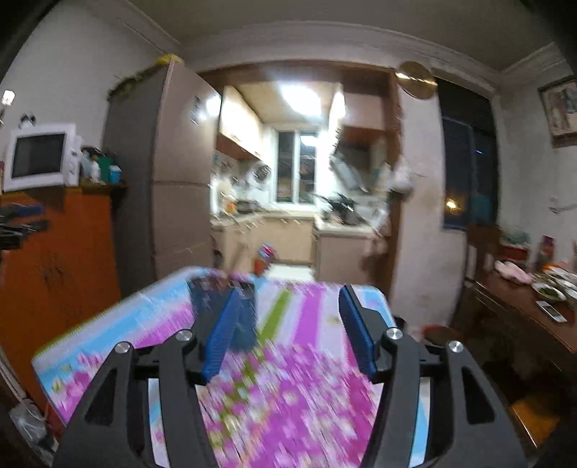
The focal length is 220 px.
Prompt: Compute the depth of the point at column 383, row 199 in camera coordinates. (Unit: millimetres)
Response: Roughly 1543 mm.

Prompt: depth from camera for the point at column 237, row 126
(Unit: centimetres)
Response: The camera is 233.0 cm from the point at column 237, row 126.

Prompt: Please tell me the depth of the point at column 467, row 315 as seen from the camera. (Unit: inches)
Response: Maybe 50.8 in.

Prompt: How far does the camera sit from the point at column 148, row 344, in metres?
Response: I'd estimate 0.379 m.

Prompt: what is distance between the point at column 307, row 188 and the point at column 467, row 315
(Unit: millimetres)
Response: Roughly 3071 mm in a straight line.

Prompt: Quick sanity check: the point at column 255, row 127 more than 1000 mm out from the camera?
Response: yes

